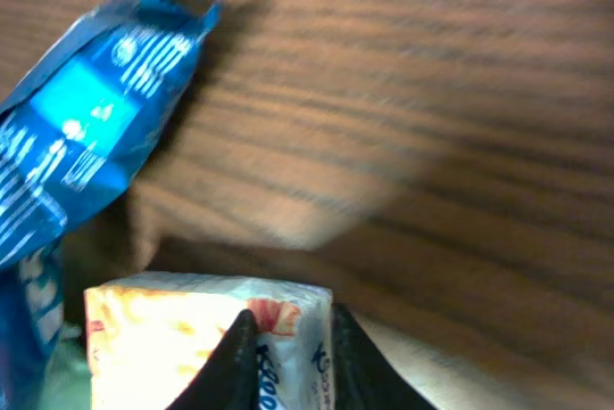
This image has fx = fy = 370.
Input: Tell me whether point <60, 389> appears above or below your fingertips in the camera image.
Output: below
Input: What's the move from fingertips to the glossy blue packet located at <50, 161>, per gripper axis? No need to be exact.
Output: 6 centimetres to the left; 4 centimetres up; 2 centimetres forward
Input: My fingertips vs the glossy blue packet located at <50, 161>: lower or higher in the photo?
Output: lower
